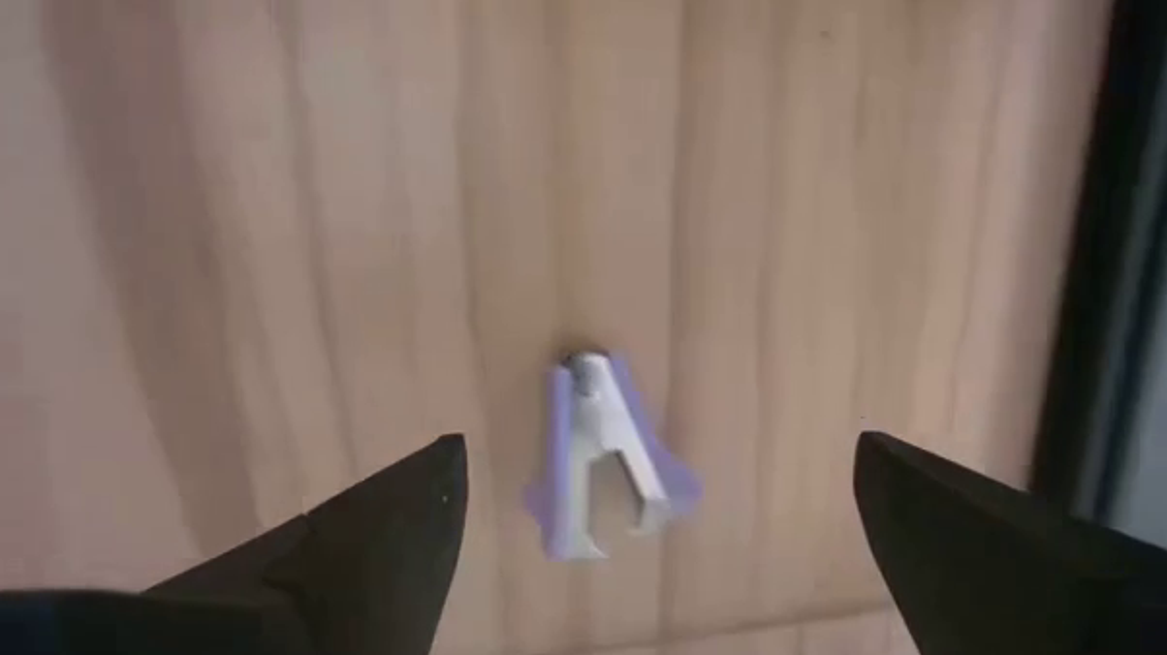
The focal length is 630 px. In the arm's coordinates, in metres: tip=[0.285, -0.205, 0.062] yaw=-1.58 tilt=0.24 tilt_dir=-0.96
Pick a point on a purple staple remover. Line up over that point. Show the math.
Purple staple remover: pixel (601, 425)
Where the gripper would land: (600, 370)
Offset right in the image ≈ 0.000 m
Offset up in the image ≈ -0.015 m
Image right, in the arm's axes = (cos(yaw), sin(yaw)) = (cos(-1.58), sin(-1.58)) = (-0.009, -1.000)
Image up, in the arm's axes = (-sin(yaw), cos(yaw)) = (1.000, -0.009)
Move = offset right * image right + offset up * image up = 0.000 * (-0.009, -1.000) + (-0.015) * (1.000, -0.009) = (-0.015, 0.000) m
New position = tip + move = (0.285, -0.205) + (-0.015, 0.000) = (0.270, -0.205) m
Length of the move = sqrt((-0.015)^2 + 0.000^2) = 0.015 m
Lined up before moving (within 0.02 m)? 0.015 < 0.02, so yes
